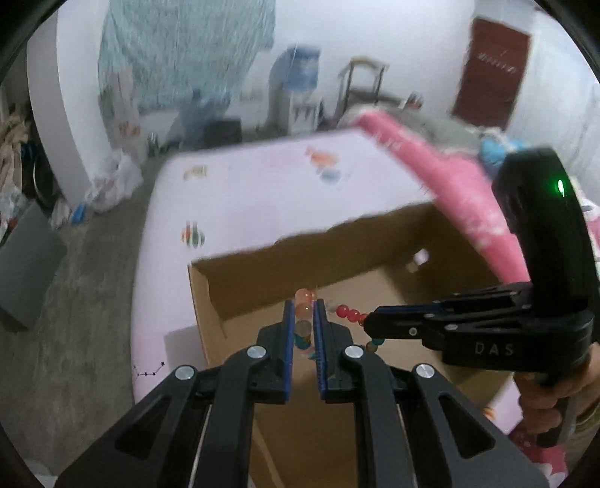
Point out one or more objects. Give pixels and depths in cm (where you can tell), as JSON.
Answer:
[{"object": "grey bin", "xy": [26, 270]}, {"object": "pink rolled cushion", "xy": [431, 173], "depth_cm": 46.4}, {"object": "box", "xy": [338, 255], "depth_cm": 26.3}, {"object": "pale pink sheet", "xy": [263, 180], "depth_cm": 44.5}]

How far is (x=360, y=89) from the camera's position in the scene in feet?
5.340

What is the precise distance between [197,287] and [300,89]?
1.731 m

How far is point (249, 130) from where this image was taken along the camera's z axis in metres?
1.694

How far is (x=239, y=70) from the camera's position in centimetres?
127.2

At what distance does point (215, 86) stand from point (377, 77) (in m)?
1.416

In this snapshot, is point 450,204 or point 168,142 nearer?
point 450,204

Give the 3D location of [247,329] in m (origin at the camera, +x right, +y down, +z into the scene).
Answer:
(-0.062, 0.089, 0.255)

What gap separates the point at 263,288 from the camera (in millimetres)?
247

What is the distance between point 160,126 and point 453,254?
6.386ft

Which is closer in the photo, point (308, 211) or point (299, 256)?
point (299, 256)

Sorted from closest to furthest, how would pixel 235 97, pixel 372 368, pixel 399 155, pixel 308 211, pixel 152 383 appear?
pixel 372 368 < pixel 152 383 < pixel 308 211 < pixel 399 155 < pixel 235 97

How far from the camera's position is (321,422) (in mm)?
194

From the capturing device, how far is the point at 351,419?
19.6 centimetres

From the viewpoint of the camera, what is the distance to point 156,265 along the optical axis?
0.975ft

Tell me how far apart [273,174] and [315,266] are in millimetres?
280

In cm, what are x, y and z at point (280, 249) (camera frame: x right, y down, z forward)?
(-1.8, -0.3, 21.5)

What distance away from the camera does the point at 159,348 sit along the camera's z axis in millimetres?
226
